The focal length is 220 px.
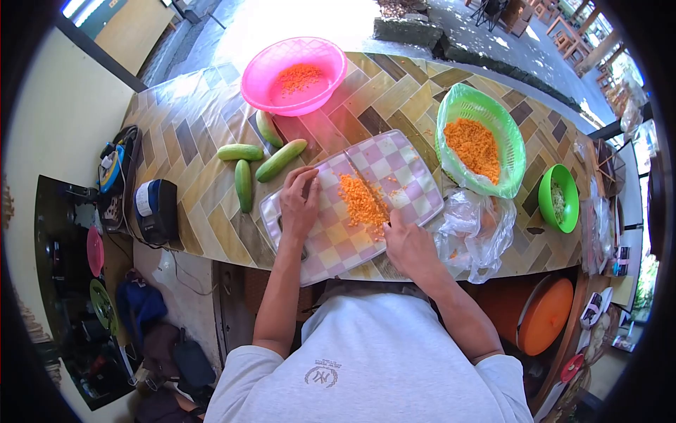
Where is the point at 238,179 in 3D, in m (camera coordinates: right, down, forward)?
(-0.211, -0.058, 0.436)

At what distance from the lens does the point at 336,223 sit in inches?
17.05

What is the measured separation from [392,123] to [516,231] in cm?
43.4

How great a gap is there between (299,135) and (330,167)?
0.368 ft

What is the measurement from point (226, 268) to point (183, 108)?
1.986 feet

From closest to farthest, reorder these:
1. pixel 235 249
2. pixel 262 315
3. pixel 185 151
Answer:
pixel 262 315 < pixel 235 249 < pixel 185 151

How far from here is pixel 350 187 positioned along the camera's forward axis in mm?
436

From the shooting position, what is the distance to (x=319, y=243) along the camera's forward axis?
17.05 inches

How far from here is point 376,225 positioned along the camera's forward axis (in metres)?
0.429

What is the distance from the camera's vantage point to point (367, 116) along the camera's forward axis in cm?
47.8

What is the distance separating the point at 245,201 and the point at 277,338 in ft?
0.939

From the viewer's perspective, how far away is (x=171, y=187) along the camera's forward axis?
47.7 cm

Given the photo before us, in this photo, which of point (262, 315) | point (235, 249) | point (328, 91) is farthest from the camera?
point (235, 249)

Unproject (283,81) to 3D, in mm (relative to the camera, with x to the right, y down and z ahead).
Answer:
(-140, -333, 501)

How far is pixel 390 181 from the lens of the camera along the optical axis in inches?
17.20

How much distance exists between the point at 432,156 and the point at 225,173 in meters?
0.494

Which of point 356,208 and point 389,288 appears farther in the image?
point 389,288

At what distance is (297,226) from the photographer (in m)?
0.386

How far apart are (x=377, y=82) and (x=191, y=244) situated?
63.1cm

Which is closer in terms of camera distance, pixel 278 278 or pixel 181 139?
pixel 278 278

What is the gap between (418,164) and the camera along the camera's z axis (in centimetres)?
43.5

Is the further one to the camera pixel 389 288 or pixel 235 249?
pixel 389 288

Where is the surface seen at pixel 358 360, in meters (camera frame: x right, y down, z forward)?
(0.029, 0.201, 0.228)
